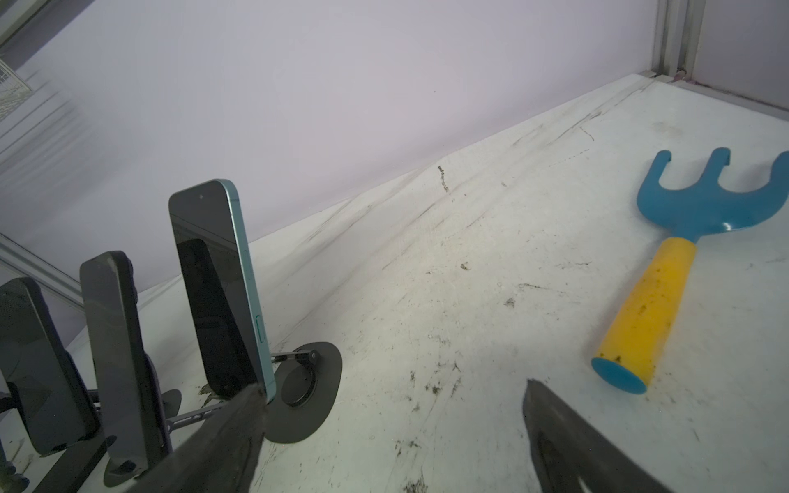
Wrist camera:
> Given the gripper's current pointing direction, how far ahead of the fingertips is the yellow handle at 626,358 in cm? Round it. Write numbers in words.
four centimetres
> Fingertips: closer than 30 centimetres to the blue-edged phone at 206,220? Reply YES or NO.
YES
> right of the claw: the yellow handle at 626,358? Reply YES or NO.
YES
